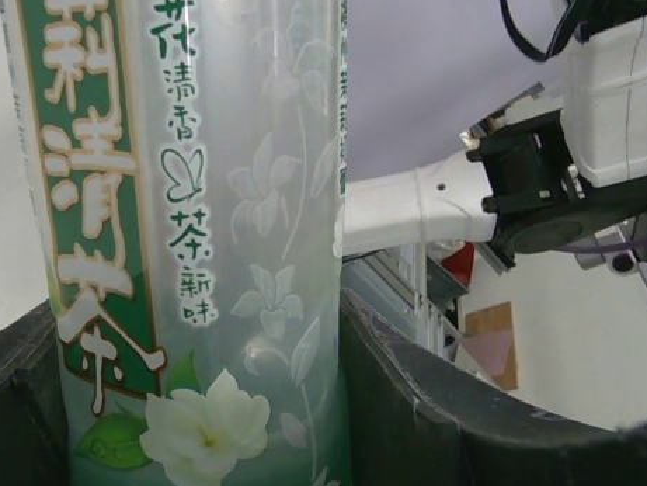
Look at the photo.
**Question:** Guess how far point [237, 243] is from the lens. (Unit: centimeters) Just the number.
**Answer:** 9.2

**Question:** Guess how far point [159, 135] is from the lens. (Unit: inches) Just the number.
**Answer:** 3.4

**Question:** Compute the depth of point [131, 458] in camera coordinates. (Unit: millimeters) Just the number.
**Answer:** 98

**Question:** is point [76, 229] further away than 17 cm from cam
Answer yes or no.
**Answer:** no

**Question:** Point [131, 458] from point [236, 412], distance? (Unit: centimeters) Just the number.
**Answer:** 1.9

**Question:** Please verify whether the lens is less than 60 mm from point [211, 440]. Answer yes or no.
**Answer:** no

